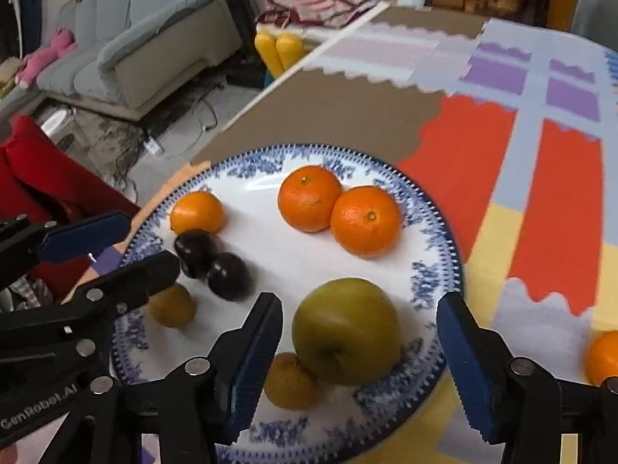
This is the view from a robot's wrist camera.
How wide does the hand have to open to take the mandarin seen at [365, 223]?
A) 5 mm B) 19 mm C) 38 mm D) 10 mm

C

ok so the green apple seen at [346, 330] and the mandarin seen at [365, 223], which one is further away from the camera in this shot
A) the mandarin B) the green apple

A

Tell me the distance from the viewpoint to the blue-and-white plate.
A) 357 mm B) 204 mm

B

